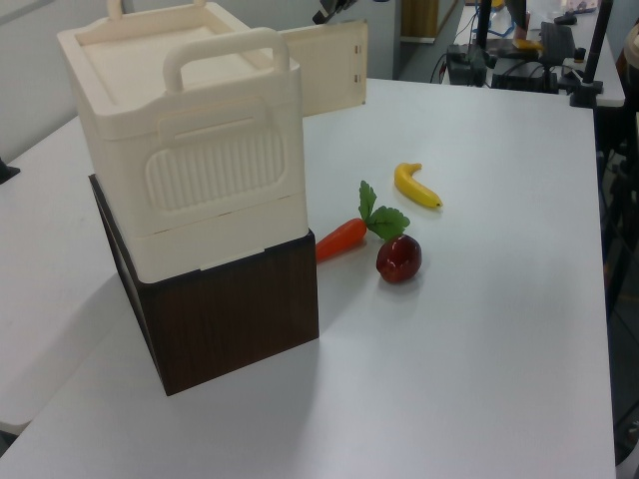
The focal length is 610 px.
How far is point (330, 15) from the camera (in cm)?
106.3
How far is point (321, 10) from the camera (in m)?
1.061
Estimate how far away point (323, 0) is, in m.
1.029
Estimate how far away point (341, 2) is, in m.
1.032
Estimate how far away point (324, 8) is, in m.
1.056
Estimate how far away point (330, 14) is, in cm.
106.2
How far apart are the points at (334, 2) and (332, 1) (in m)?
0.010
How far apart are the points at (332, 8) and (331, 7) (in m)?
0.008
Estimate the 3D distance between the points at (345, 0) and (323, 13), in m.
0.052
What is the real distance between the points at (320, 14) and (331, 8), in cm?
4.3
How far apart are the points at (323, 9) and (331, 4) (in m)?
0.053
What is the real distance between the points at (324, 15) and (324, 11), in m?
0.008
